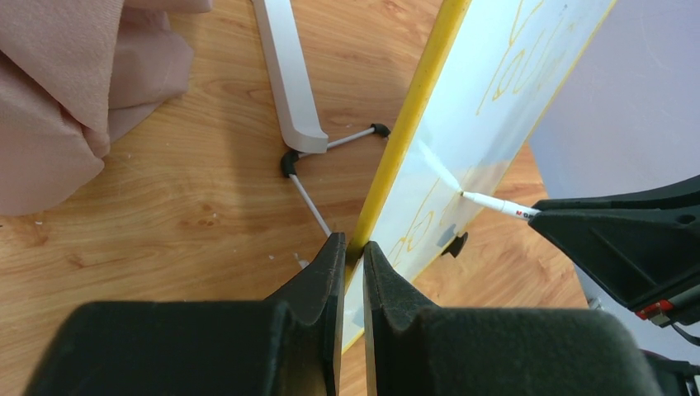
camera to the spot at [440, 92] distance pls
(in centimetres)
11.1
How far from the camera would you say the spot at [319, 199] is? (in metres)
0.313
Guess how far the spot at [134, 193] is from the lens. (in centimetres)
21.5
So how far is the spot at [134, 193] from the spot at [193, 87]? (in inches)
3.7
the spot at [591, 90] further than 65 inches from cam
No.
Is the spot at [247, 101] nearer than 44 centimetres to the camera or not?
Yes.
